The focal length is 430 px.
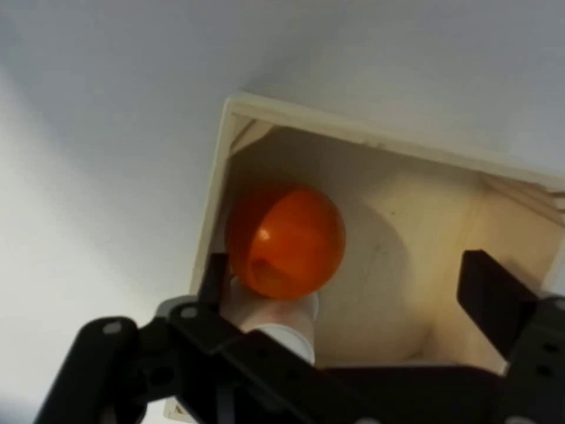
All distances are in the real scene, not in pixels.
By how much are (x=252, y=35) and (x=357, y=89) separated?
5.2 centimetres

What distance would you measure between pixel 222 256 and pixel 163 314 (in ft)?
0.112

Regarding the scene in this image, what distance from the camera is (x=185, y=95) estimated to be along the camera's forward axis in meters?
0.191

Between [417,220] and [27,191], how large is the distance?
7.40 inches

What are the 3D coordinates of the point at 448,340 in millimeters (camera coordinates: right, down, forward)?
(81, 63, 214)

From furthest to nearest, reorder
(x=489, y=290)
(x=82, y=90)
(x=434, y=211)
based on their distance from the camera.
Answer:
1. (x=434, y=211)
2. (x=82, y=90)
3. (x=489, y=290)

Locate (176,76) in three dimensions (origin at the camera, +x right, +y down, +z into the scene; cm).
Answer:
(-4.7, -5.9, 18.8)

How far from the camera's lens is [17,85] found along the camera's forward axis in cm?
18.6

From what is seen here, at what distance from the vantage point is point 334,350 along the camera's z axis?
0.764ft

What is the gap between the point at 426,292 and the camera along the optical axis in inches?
8.79

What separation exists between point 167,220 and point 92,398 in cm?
13.2

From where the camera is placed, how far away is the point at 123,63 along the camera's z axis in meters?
0.185

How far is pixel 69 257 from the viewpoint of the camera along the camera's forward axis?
0.214 metres

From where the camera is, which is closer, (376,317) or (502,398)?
(502,398)

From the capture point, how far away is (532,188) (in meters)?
0.179

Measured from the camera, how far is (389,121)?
19.9 cm

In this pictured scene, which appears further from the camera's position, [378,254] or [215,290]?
[378,254]

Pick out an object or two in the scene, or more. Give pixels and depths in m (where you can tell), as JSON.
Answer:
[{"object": "orange ball", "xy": [293, 244], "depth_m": 0.165}, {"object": "small wooden box", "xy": [416, 148]}]
